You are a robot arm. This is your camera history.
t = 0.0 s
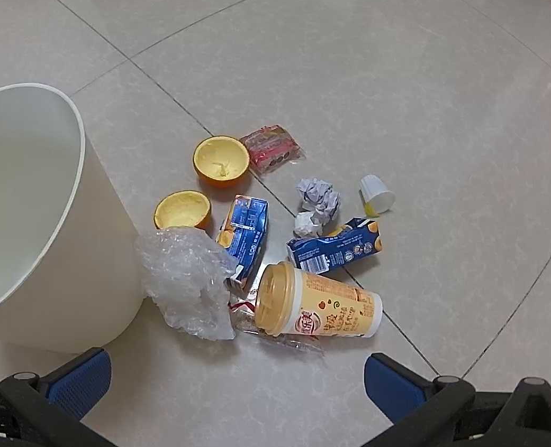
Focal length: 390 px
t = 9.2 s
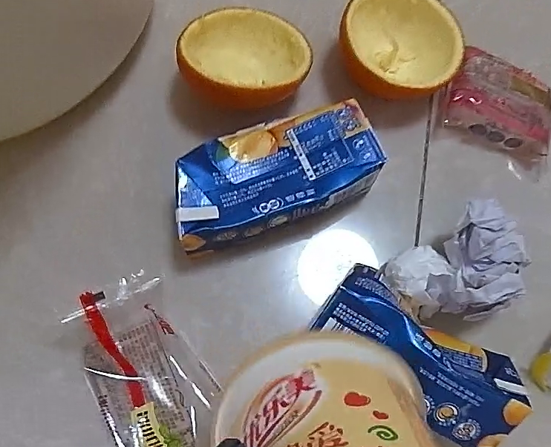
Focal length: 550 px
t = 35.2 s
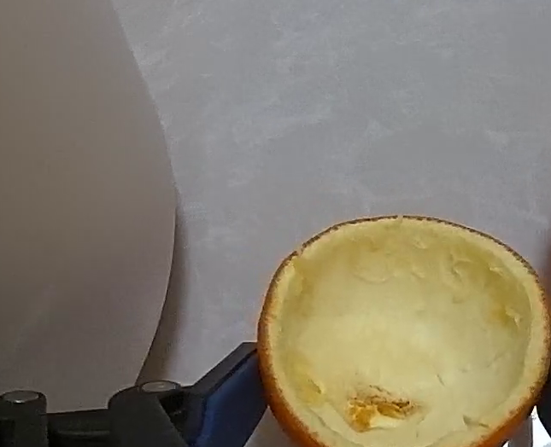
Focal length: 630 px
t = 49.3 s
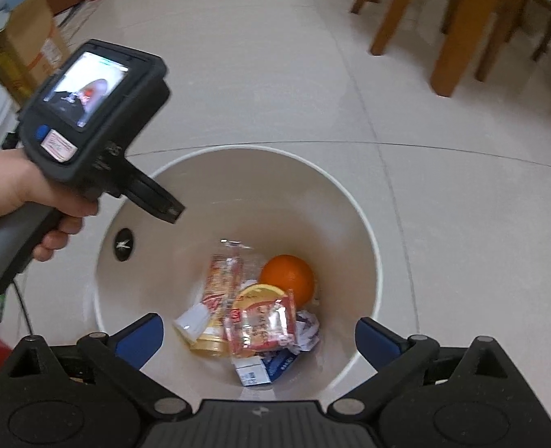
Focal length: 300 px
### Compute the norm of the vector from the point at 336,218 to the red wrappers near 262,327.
It's about 5.8 inches.

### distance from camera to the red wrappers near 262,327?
The camera is 12.9 inches from the red wrappers near 262,327.

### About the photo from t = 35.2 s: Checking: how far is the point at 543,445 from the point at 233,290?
Approximately 4.0 inches.

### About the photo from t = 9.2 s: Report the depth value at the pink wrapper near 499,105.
It's 12.5 inches away.

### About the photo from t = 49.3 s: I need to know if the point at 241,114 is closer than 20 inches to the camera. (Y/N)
N

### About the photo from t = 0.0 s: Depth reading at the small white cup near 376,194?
19.9 inches.

